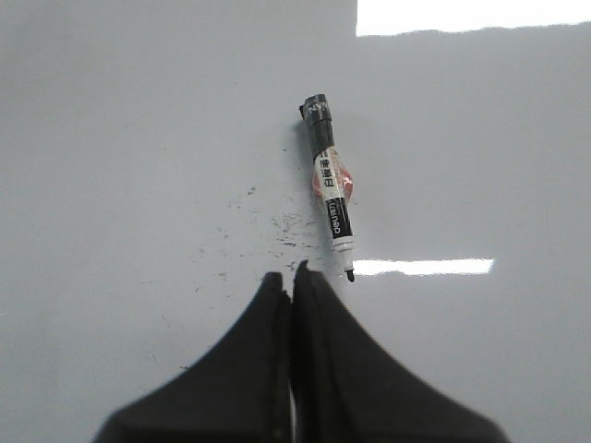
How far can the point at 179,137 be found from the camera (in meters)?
0.36

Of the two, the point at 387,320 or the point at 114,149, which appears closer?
the point at 387,320

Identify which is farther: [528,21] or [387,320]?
[528,21]

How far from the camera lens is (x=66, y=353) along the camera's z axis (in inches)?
12.80

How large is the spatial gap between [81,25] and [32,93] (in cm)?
7.1

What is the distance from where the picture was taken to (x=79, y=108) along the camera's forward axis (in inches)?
14.57

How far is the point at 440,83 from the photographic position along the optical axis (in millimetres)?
360

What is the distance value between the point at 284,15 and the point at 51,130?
8.35 inches

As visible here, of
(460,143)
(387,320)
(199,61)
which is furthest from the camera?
(199,61)

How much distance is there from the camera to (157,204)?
348mm

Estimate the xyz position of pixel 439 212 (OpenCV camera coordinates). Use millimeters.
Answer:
(106, 9, 338)

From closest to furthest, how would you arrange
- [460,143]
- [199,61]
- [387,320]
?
[387,320] → [460,143] → [199,61]

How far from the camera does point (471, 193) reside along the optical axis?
340 mm

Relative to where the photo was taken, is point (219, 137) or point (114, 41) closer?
point (219, 137)

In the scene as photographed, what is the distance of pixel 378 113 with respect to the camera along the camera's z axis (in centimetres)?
35.7

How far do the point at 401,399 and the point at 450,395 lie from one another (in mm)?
280

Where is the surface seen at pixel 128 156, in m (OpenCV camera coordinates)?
(-0.132, -0.035, 0.359)

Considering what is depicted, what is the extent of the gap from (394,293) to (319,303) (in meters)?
0.24

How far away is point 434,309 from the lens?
322 millimetres

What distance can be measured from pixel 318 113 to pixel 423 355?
186 mm

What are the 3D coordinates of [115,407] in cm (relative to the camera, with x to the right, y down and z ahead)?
(-12.5, 14.3, 31.7)

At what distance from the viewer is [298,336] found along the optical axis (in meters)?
0.10

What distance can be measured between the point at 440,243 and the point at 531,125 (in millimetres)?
117
